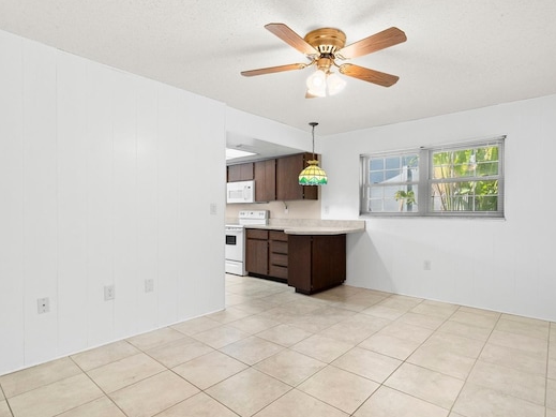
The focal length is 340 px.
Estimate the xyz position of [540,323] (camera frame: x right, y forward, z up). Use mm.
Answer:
(2677, 3347, -1168)

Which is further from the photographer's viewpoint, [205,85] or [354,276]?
[354,276]

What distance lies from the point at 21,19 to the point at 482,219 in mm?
4600

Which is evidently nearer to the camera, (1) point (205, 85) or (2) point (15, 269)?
(2) point (15, 269)

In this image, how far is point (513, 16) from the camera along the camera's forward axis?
79.8 inches

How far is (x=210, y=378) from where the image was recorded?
227 cm

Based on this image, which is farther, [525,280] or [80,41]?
[525,280]

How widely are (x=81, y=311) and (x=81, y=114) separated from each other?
1587 mm

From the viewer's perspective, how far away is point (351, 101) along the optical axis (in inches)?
146

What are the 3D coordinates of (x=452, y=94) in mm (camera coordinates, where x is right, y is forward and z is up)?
(1836, 3461, 1191)

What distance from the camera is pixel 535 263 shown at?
3.49 metres

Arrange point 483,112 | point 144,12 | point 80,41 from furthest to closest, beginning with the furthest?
point 483,112
point 80,41
point 144,12

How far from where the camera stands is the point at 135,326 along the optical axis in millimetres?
3082

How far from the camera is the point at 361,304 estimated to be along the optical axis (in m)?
4.01

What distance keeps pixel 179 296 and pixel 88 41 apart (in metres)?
2.33

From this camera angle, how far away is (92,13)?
2.14m

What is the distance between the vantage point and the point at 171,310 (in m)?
3.34

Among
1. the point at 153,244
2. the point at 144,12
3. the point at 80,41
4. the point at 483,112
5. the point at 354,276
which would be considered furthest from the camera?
the point at 354,276

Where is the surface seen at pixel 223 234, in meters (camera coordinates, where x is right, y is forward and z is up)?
(-0.61, 3.81, -0.29)

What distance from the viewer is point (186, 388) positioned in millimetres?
2151

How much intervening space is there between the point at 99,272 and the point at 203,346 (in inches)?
41.9

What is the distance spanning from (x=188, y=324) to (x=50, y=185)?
5.66ft

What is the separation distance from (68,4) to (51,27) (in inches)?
14.8
